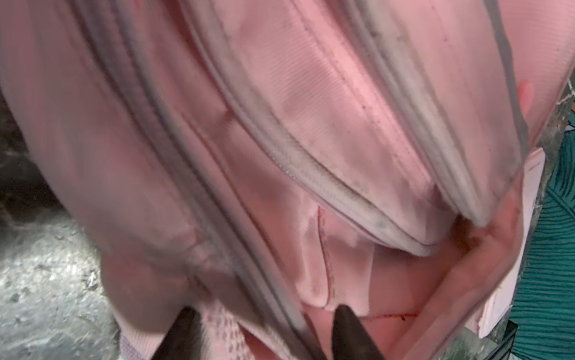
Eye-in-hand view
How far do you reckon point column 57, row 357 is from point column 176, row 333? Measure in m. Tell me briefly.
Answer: Approximately 0.071 m.
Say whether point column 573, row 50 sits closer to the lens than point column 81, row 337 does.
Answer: No.
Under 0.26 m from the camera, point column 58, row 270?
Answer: Yes.
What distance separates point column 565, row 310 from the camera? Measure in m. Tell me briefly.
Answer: It's 0.676 m away.
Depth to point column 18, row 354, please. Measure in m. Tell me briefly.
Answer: Estimated at 0.114 m.
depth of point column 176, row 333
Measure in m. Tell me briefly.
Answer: Around 0.085 m.
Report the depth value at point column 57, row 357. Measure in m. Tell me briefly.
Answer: I'd say 0.123 m.
